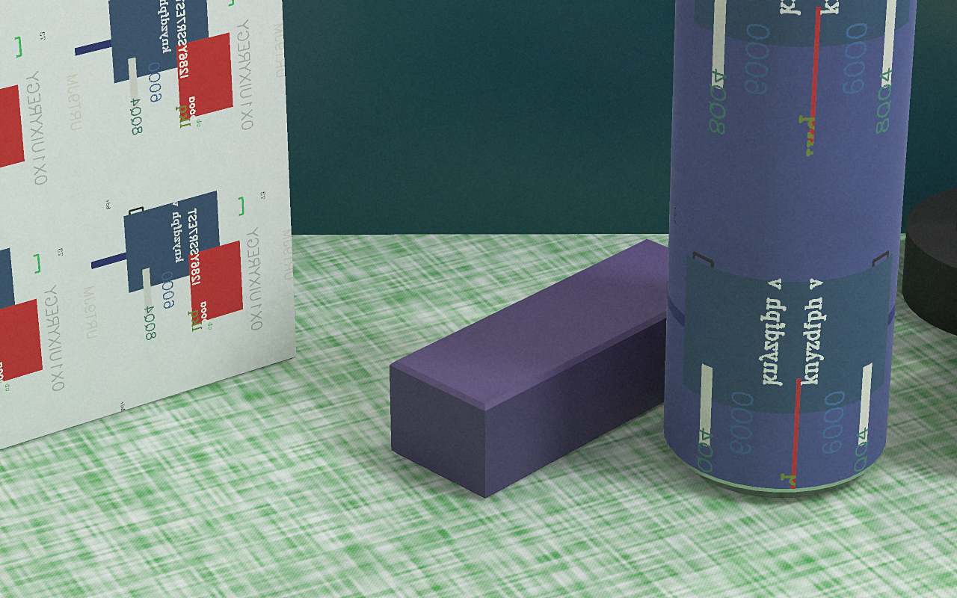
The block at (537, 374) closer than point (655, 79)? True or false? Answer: True.
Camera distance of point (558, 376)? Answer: 67.3 centimetres.
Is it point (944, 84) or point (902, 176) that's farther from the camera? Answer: Point (944, 84).
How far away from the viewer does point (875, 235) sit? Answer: 64.1 centimetres.
